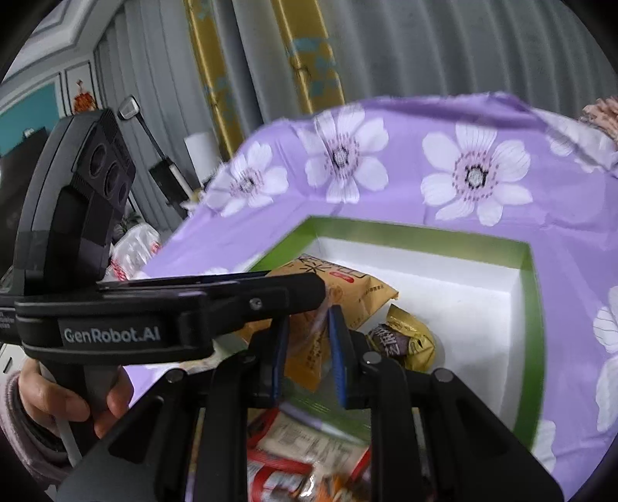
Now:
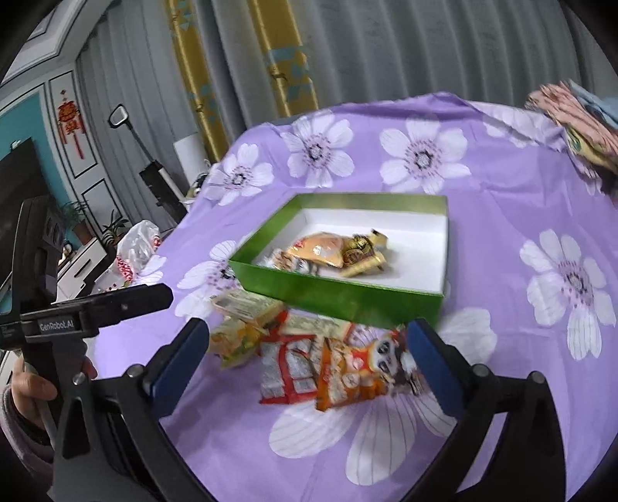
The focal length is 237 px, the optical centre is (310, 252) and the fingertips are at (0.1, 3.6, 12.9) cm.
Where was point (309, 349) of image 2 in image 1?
[299, 486]
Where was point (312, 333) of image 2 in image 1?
[308, 461]
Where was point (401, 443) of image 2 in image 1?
out of view
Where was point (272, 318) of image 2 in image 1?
[256, 416]
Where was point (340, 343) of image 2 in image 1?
[345, 492]
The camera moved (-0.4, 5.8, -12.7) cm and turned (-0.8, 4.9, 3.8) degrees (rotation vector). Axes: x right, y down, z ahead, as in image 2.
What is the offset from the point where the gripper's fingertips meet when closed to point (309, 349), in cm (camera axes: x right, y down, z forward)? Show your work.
Same point in image 1: (299, 486)
Lens distortion: too large to triangulate
Depth ~ 23.5 cm
Right of the camera ~ -0.1 cm
Down from the camera ~ 10.2 cm
Offset = (right, down, depth) - fingertips = (-0.1, 10.2, 23.5) - (0.1, 3.6, 12.9) = (-0.2, 6.6, 10.6) cm
Between the fingers? no
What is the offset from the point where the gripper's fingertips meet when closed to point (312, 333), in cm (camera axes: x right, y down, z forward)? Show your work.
Same point in image 1: (308, 461)
Lens distortion: too large to triangulate
Depth ~ 25.3 cm
Right of the camera ~ 0.2 cm
Down from the camera ~ 9.0 cm
Offset = (right, down, depth) - fingertips = (0.2, 9.0, 25.3) - (0.1, 3.6, 12.9) = (0.1, 5.4, 12.4) cm
Between the fingers? no
